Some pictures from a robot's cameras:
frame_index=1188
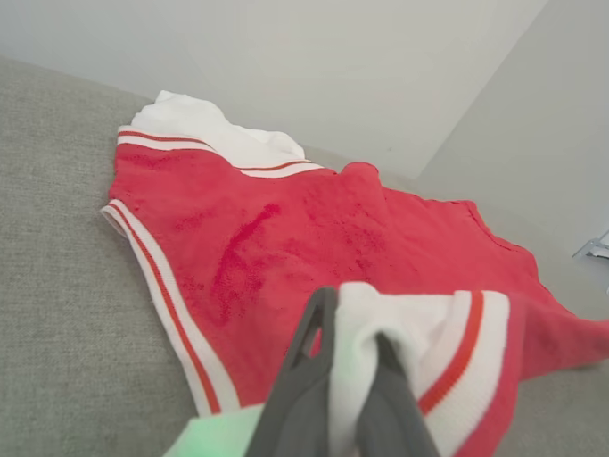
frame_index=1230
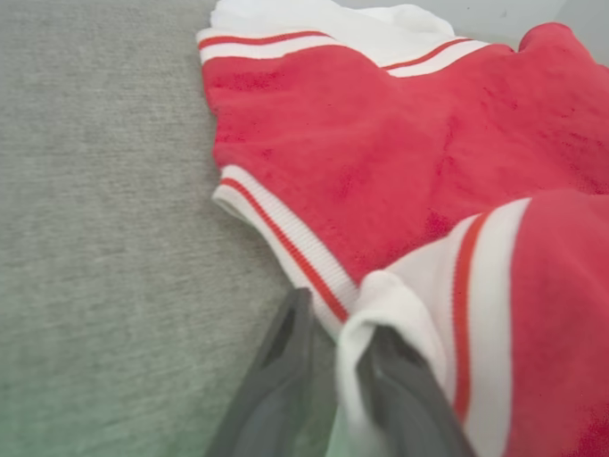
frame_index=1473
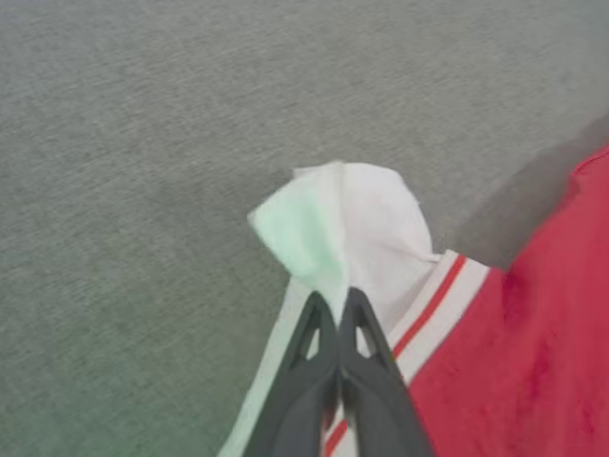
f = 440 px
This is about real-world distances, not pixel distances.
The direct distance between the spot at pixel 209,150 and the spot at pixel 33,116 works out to 0.064 m.
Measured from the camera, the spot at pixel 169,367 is 0.154 m away.
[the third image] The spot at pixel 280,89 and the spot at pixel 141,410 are 0.136 m apart.
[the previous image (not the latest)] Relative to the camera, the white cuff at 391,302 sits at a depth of 0.082 m.
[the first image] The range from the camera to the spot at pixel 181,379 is 0.185 m.
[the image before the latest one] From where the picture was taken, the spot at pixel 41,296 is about 0.101 m away.
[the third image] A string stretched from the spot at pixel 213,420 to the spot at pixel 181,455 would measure 0.014 m.
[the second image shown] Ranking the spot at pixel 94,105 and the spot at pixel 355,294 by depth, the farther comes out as the spot at pixel 94,105.
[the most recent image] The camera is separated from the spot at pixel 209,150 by 0.186 m.
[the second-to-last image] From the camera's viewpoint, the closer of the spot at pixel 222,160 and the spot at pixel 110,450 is the spot at pixel 110,450.
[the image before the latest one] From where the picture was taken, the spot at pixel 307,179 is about 0.123 m away.
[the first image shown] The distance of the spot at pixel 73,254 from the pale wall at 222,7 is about 0.413 m.
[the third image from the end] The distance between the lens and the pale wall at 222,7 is 0.518 m.
